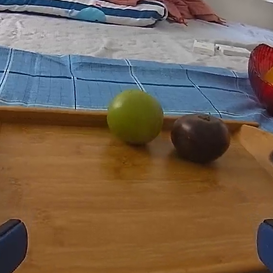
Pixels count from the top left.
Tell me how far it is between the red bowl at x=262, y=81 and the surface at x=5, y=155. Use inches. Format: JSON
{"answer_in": 17.1}
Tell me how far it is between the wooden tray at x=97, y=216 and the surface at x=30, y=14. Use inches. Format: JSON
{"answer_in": 37.8}
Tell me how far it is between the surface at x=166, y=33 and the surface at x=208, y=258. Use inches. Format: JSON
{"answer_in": 36.6}
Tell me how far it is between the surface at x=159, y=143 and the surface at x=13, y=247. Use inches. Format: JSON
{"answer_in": 11.7}
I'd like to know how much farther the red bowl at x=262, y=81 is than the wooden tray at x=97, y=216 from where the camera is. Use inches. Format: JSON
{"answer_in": 11.6}
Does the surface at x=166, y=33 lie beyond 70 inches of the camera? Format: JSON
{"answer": false}
